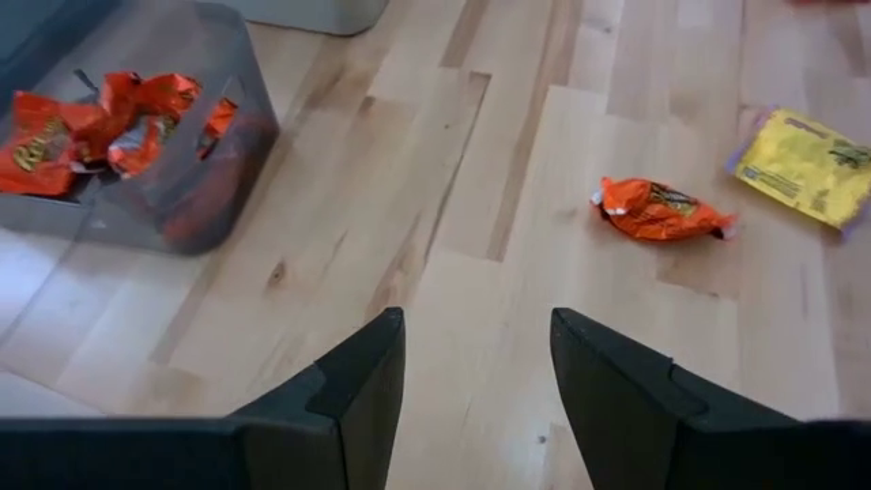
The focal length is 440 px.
Prompt: Suppose a tracker confused the two and placed the yellow packet located at (799, 162) at the orange candy packet located at (651, 211)'s location. In the image, is its error toward the left or right?
Response: left

Prompt: Suppose an object were set at the exact midpoint of the yellow packet located at (799, 162) and the orange-red packet located at (37, 151). Would it show up right of the yellow packet located at (799, 162) in the image?
Response: no

Prompt: If the gripper moved sideways into the orange-red packet located at (37, 151), which side of the gripper, right or left, would trail behind the contact, as the camera sees it?
Response: right

Prompt: Someone sharing the camera's viewpoint is told to glance toward the orange candy packet located at (651, 211). With 12 o'clock straight ahead, should they glance nearer 3 o'clock or 9 o'clock?
Response: 3 o'clock

